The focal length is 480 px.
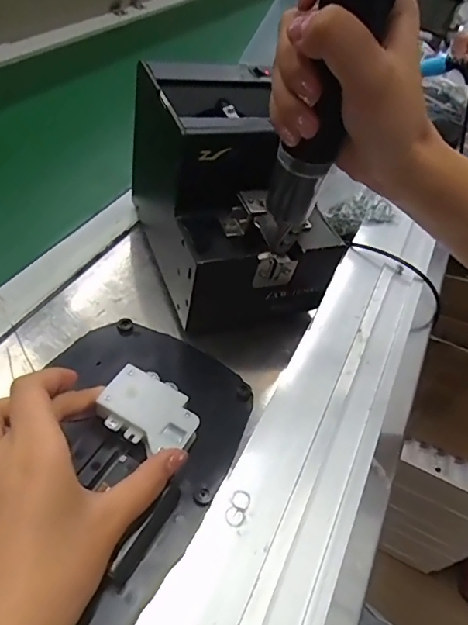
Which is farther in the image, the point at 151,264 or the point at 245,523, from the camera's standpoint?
the point at 151,264

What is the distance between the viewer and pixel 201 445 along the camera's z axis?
31.8 cm

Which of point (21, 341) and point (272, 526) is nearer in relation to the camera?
point (272, 526)

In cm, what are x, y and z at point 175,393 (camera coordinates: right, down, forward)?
(-3.8, 5.3, 31.4)

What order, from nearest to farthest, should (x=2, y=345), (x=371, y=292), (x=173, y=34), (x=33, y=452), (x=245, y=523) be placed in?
(x=33, y=452) < (x=245, y=523) < (x=2, y=345) < (x=371, y=292) < (x=173, y=34)

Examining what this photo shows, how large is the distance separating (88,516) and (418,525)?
88.9 cm

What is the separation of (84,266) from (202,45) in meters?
0.718

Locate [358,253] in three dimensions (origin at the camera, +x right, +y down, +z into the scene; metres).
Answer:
(0.120, -0.057, 0.465)

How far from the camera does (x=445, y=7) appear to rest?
1166 millimetres

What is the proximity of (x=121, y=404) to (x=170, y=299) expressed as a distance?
125 mm

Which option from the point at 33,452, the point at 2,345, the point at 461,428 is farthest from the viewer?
the point at 461,428

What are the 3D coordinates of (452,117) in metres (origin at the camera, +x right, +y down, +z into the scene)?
(0.286, -0.255, 0.627)

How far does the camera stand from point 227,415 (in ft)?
1.099

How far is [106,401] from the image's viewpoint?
0.301m

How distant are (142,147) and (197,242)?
0.151 meters

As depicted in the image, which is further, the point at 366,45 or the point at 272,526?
the point at 272,526

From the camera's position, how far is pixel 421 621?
39.51 inches

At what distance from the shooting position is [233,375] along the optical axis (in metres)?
0.360

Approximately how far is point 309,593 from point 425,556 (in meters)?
0.886

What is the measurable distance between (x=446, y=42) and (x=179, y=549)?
4.236ft

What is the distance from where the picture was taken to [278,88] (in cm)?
26.4

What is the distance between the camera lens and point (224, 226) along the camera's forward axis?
0.363 m

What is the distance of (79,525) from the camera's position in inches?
8.63
